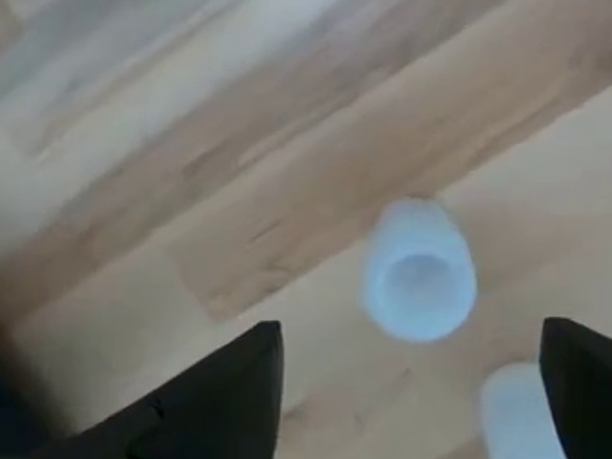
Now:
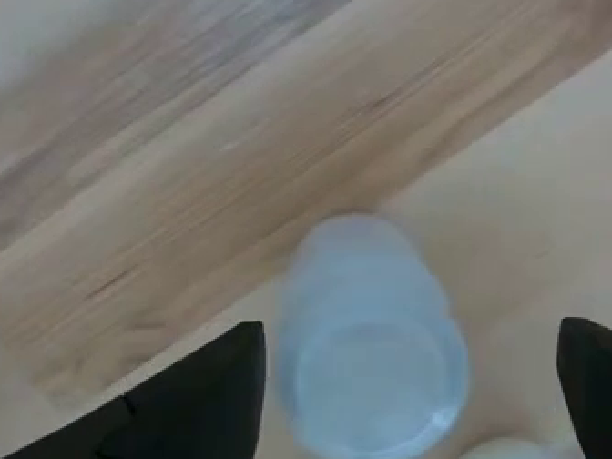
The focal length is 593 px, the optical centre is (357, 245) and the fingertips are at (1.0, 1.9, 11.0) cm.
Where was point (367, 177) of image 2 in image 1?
[430, 172]
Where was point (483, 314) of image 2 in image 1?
[504, 274]
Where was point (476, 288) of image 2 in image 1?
[499, 256]
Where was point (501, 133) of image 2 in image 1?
[523, 148]
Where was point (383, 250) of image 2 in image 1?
[432, 226]
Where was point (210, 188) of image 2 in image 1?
[325, 175]
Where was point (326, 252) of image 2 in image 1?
[394, 225]
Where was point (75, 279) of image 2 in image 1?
[233, 233]
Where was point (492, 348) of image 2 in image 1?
[510, 299]
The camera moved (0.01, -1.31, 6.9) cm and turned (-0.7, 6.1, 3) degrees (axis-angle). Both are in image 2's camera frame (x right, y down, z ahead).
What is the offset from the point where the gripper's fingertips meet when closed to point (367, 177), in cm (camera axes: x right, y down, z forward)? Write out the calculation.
Match in image 1: (430, 172)
Lens distortion: small
With the camera's turn undone = (430, 172) rotated by (0.7, -6.1, -3) degrees = (363, 163)
Shift in y = 163 − 177 = -14 px
Pixels from centre = 163 − 245 = -82 px
Depth = (focal length × move down − pixels from centre × move ahead) ÷ shift = (593 × (-1.31) − (-82) × 6.9) ÷ (-14) = (-776.83 − (-565.8)) ÷ (-14) = -211.03 ÷ (-14) = 15.1 cm
Right of the camera = (x − centre x) × depth ÷ focal length = (367 − 357) × 15.1 ÷ 593 = 0.3 cm
Down from the camera = (y − centre y) × depth ÷ focal length = (177 − 245) × 15.1 ÷ 593 = -1.7 cm
Offset = (right, down, depth) − fingertips = (0.3, -1.7, 15.1) − (1.0, 1.9, 11.0) = (-0.7, -3.6, 4.1) cm
Is that point where the fingertips would close? no
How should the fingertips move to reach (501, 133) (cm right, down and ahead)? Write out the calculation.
Match in image 1: (523, 148)
Lens distortion: small
With the camera's turn undone = (523, 148) rotated by (0.7, -6.1, -3) degrees = (452, 136)
Shift in x = 452 − 501 = -49 px
Pixels from centre = 452 − 357 = 95 px
Depth = (focal length × move right − pixels from centre × move ahead) ÷ shift = (593 × 0.01 − 95 × 6.9) ÷ (-49) = (5.93 − 655.5) ÷ (-49) = -649.57 ÷ (-49) = 13.3 cm
Right of the camera = (x − centre x) × depth ÷ focal length = (501 − 357) × 13.3 ÷ 593 = 3.2 cm
Down from the camera = (y − centre y) × depth ÷ focal length = (133 − 245) × 13.3 ÷ 593 = -2.5 cm
Offset = (right, down, depth) − fingertips = (3.2, -2.5, 13.3) − (1.0, 1.9, 11.0) = (2.2, -4.4, 2.3) cm
Is that point where the fingertips would close? no
